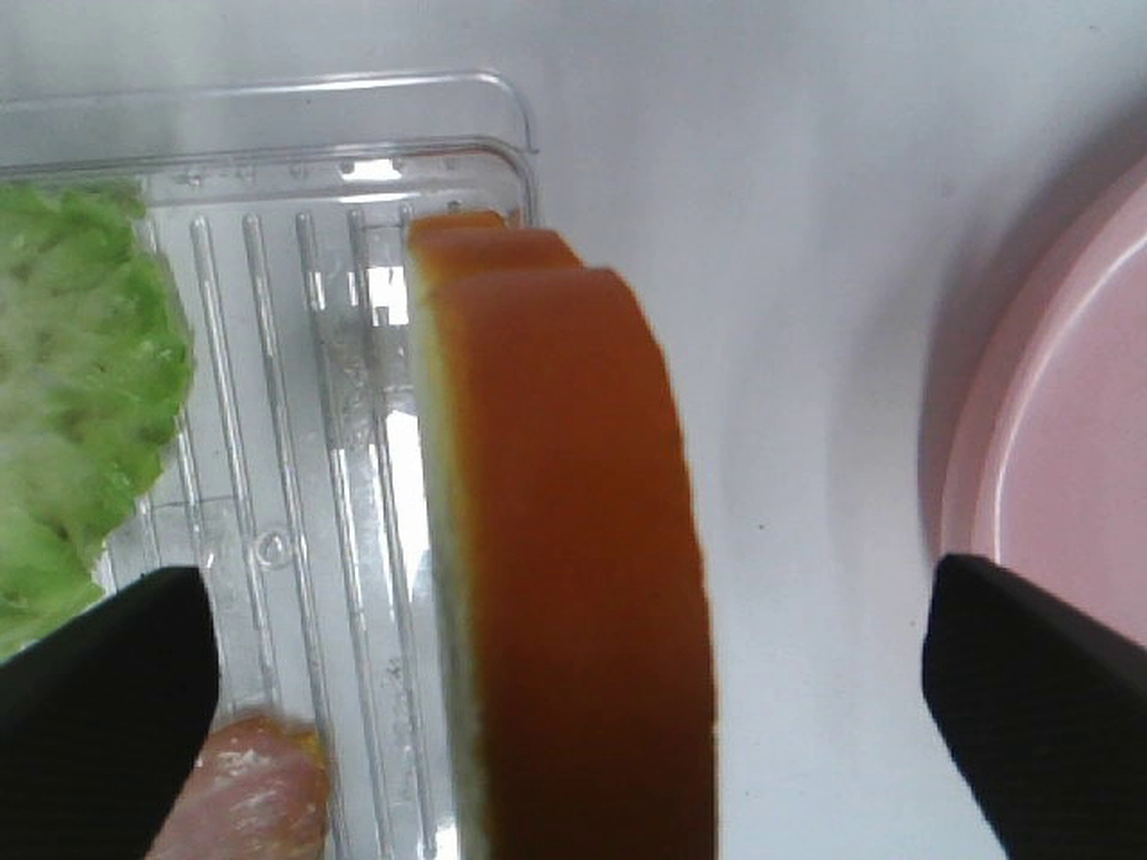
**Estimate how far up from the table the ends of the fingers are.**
The tips are 9.1cm up.

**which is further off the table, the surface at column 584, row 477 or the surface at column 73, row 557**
It's the surface at column 584, row 477.

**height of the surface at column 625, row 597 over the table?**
It's 13.8cm up.

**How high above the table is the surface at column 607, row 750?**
Its height is 14.1cm.

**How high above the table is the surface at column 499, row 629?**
Its height is 13.9cm.

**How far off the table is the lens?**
It's 20.3cm up.

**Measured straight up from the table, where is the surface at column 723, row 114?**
It's 0.0cm up.

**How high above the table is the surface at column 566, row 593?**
It's 13.8cm up.

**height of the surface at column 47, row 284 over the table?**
Its height is 1.9cm.

